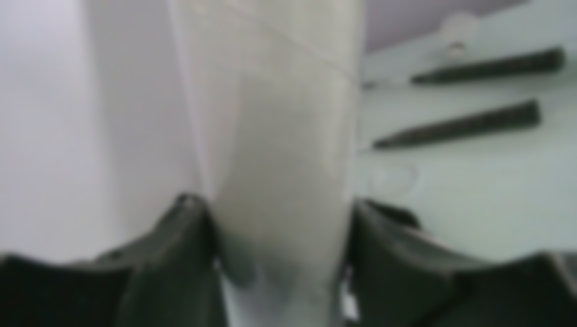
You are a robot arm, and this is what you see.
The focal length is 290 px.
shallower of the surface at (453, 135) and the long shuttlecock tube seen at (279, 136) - the long shuttlecock tube seen at (279, 136)
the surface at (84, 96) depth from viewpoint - 59.8 centimetres
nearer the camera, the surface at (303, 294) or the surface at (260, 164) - the surface at (260, 164)
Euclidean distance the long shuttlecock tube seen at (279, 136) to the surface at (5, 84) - 67.8 centimetres
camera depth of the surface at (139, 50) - 67.5 centimetres
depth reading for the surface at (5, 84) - 51.7 centimetres
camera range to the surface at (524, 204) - 29.0 centimetres
